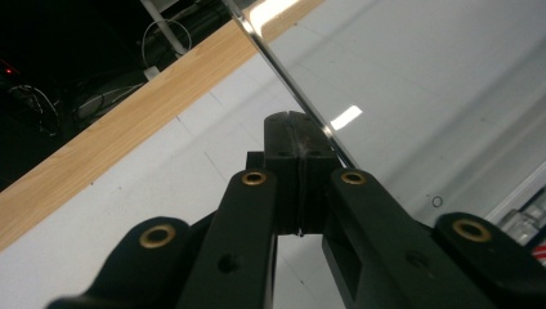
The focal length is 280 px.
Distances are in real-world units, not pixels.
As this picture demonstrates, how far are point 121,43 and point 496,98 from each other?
4.810 ft

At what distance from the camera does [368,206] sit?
67 mm

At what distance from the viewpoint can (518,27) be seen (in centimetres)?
16.1

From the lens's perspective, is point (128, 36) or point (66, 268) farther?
point (128, 36)

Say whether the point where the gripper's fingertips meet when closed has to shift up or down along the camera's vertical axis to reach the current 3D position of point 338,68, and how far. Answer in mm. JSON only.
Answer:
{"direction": "up", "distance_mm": 54}

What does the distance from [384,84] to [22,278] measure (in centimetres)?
26.0

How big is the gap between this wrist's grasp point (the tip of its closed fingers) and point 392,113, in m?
0.082

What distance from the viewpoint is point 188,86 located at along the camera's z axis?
0.259 metres

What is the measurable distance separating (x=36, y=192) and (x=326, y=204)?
0.925 ft

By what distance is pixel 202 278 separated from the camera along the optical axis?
0.048m

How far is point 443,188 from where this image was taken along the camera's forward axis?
0.129 m

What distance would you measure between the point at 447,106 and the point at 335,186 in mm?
112

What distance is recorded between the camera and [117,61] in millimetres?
1358

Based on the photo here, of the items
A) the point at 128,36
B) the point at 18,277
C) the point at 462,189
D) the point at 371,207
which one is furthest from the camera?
the point at 128,36

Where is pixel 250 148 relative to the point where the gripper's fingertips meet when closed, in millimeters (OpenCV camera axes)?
(-19, 1, 69)

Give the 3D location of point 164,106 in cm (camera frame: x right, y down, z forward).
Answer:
(-10.0, -4.5, 25.6)

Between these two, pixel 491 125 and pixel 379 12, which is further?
pixel 379 12

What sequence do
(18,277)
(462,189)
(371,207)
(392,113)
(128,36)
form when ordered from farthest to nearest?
(128,36), (18,277), (392,113), (462,189), (371,207)

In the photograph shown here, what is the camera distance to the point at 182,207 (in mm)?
170

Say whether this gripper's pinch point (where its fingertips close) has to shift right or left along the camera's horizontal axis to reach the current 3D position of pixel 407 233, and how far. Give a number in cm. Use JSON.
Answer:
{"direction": "right", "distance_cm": 2.3}

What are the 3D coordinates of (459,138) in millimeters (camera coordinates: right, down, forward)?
(93, -8, 139)

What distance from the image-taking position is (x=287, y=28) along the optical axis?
23.0cm

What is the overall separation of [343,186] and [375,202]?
0.033 ft

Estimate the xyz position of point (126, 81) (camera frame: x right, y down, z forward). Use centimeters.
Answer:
(-78.6, -39.3, 148.9)

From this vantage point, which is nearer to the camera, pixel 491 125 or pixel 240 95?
pixel 491 125

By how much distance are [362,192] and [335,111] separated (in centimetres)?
10.6

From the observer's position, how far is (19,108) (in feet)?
4.135
